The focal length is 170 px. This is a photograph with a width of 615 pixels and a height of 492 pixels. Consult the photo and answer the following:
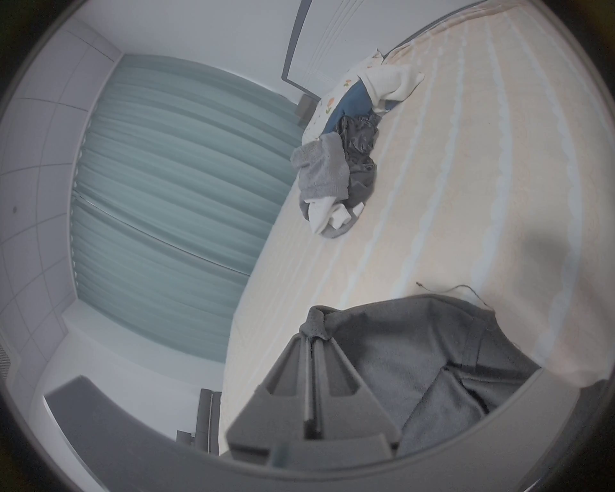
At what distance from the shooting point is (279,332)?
1.386 feet

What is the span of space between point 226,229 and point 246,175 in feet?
1.73

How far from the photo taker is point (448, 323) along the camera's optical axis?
101 millimetres

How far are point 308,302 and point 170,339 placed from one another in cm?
246.6

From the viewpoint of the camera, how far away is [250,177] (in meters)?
1.38

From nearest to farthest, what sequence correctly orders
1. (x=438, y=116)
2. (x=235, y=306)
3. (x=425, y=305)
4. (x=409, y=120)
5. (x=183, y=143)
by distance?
(x=425, y=305) < (x=438, y=116) < (x=409, y=120) < (x=183, y=143) < (x=235, y=306)

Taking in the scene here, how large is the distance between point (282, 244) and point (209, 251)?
1099mm

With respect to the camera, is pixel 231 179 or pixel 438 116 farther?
pixel 231 179

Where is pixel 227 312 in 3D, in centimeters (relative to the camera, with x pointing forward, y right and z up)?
(172.9, -91.7, -76.7)

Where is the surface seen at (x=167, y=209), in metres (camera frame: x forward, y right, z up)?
(1.253, -1.310, 0.345)

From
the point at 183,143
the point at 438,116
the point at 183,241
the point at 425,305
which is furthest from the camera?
the point at 183,241

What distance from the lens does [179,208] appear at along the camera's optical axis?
1288 millimetres

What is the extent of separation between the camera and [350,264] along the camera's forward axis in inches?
10.70

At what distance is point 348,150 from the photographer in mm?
345

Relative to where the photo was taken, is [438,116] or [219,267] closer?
[438,116]

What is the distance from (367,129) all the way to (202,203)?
149.2cm

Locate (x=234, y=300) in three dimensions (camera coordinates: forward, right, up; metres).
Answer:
(1.699, -0.808, -0.601)

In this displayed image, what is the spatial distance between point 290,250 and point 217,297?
1.48 meters

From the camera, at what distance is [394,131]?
0.930ft

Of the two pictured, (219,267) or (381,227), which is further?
(219,267)

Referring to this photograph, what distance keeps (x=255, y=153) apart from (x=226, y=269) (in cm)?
113.8

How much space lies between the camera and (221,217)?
55.84 inches

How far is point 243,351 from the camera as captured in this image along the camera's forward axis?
2.295 ft
